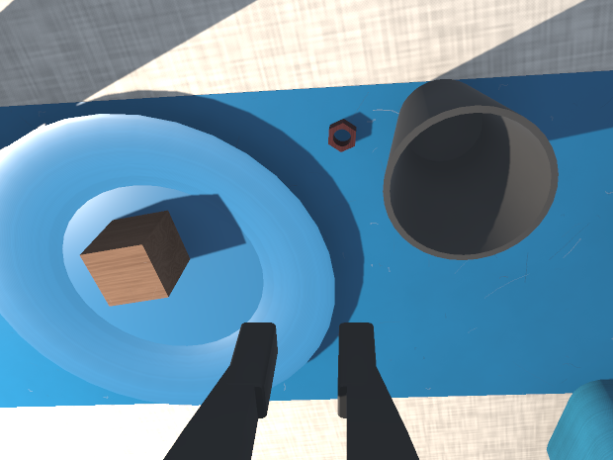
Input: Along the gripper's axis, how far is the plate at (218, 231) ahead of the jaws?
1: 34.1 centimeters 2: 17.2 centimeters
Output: 2
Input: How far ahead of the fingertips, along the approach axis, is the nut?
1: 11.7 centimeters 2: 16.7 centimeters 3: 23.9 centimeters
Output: 2
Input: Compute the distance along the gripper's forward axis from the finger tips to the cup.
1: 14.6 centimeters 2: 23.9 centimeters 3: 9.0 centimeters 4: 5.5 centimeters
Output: 1
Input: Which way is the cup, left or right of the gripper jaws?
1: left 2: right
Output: 2
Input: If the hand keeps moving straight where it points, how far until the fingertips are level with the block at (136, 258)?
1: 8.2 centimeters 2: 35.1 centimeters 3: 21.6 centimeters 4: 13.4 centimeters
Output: 4
